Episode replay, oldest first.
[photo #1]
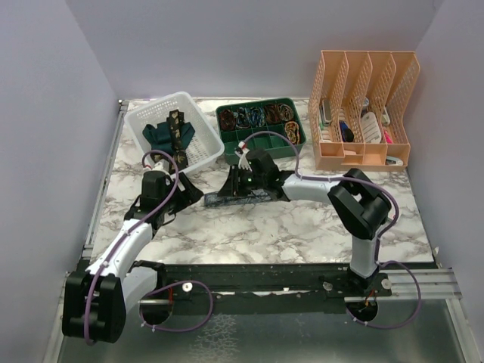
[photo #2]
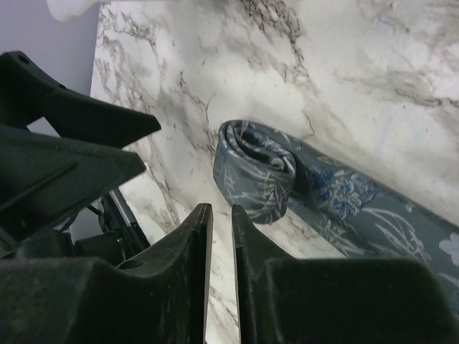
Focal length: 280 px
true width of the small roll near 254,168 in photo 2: 55 millimeters
